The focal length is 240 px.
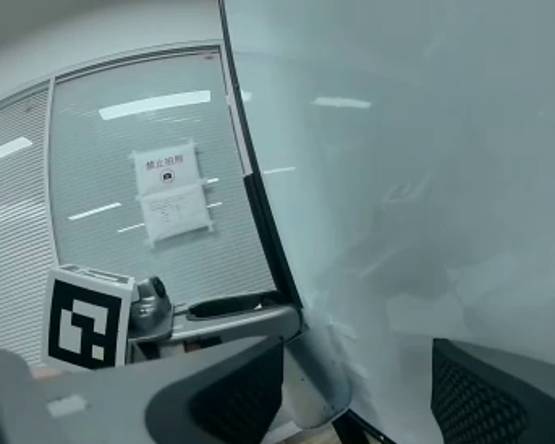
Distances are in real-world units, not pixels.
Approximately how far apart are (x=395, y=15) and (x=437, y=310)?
13.8 cm

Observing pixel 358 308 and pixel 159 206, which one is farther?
pixel 159 206

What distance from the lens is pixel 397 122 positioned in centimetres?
9.4

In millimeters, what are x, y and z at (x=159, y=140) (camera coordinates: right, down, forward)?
(-633, -419, 1284)

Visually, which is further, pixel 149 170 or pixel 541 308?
pixel 149 170

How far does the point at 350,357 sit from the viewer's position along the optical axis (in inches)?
7.74

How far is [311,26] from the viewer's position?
13.6 cm

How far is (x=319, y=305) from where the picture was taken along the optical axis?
229 mm

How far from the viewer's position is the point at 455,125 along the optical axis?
69mm

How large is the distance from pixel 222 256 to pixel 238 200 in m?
0.300

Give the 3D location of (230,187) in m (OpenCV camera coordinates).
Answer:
(-0.247, -0.180, 1.322)

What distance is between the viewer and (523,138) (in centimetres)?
4.7

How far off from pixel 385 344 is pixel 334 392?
9.2 centimetres

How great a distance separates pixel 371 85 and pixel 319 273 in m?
0.154

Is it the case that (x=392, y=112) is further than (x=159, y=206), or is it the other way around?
(x=159, y=206)

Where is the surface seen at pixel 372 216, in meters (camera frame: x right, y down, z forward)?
(0.051, -0.003, 0.126)

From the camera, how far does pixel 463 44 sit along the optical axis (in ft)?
0.185

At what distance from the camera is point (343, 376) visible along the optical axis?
0.201 m

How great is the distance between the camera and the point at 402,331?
0.407ft

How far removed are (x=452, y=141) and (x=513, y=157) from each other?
0.024 metres

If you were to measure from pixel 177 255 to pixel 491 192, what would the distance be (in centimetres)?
130.1

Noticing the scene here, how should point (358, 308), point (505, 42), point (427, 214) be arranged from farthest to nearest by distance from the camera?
point (358, 308)
point (427, 214)
point (505, 42)

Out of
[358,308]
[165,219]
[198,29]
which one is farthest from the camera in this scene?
[198,29]
